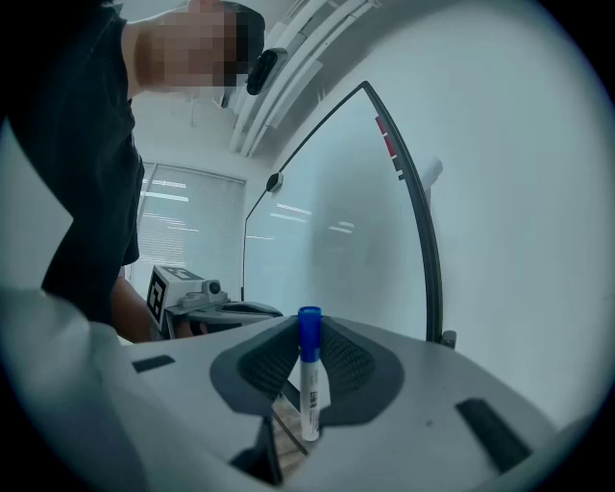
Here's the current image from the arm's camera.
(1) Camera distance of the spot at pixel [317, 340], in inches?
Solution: ~4.1 inches
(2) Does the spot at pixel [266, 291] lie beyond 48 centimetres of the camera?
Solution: yes
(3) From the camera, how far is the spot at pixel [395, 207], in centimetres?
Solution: ~20.9 centimetres
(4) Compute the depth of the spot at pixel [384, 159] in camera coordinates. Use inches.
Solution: ~8.8 inches
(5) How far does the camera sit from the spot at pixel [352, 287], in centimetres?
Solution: ~26.7 centimetres
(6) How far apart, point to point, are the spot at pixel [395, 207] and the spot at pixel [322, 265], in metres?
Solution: ~0.204 metres
